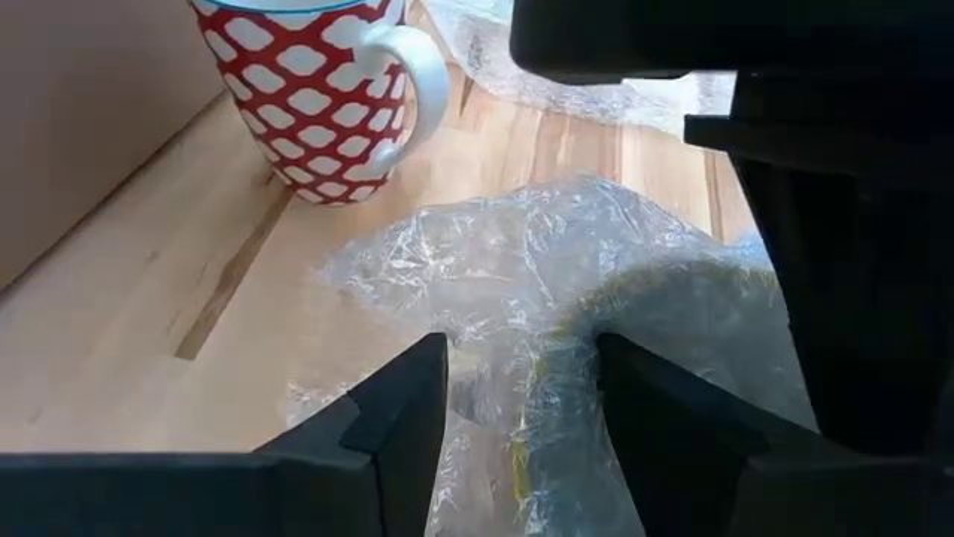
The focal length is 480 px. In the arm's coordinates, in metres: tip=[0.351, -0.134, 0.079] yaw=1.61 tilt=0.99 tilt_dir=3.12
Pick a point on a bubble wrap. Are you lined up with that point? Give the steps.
Bubble wrap: at (650, 103)
Going straight down, the gripper lands at: (521, 369)
Error right in the picture: about 0.107 m
Error up in the picture: about 0.226 m
Picture right, in the arm's axes = (cos(yaw), sin(yaw)) = (cos(1.61), sin(1.61)) = (-0.039, 0.999)
Picture up, in the arm's axes = (-sin(yaw), cos(yaw)) = (-0.999, -0.039)
Move = error right * picture right + error up * picture up = 0.107 * (-0.039, 0.999) + 0.226 * (-0.999, -0.039) = (-0.230, 0.098) m
New position = tip + move = (0.351, -0.134) + (-0.230, 0.098) = (0.121, -0.036) m
Distance to move = sqrt((-0.230)^2 + 0.098^2) = 0.250 m
Lined up (within 0.02 m)? 0.250 >= 0.02, so no
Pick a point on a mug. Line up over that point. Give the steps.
Mug: at (319, 58)
Going straight down, the gripper lands at: (521, 369)
Error right in the picture: about -0.070 m
Error up in the picture: about 0.116 m
Picture right, in the arm's axes = (cos(yaw), sin(yaw)) = (cos(1.61), sin(1.61)) = (-0.039, 0.999)
Picture up, in the arm's axes = (-sin(yaw), cos(yaw)) = (-0.999, -0.039)
Move = error right * picture right + error up * picture up = -0.070 * (-0.039, 0.999) + 0.116 * (-0.999, -0.039) = (-0.113, -0.074) m
New position = tip + move = (0.351, -0.134) + (-0.113, -0.074) = (0.238, -0.208) m
Distance to move = sqrt((-0.113)^2 + (-0.074)^2) = 0.135 m
Lined up before the move (within 0.02 m)? 0.135 >= 0.02, so no
